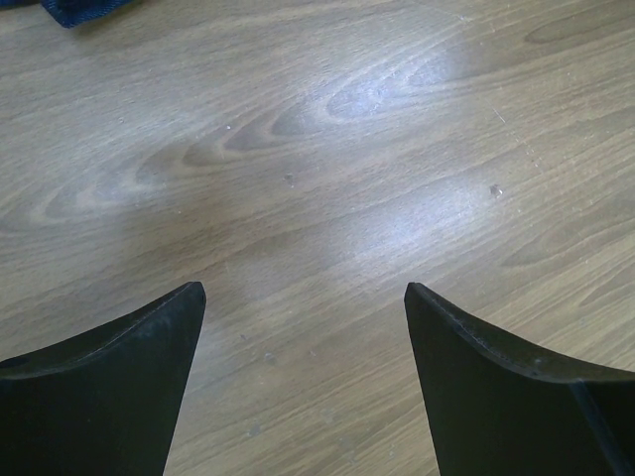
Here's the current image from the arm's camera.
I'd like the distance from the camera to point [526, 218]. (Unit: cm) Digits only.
29.0
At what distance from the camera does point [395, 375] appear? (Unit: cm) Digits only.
27.6
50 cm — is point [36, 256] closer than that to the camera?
Yes
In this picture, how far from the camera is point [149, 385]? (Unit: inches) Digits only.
4.1
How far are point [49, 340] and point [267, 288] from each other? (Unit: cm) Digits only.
11.8
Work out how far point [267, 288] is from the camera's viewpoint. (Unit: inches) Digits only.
9.2
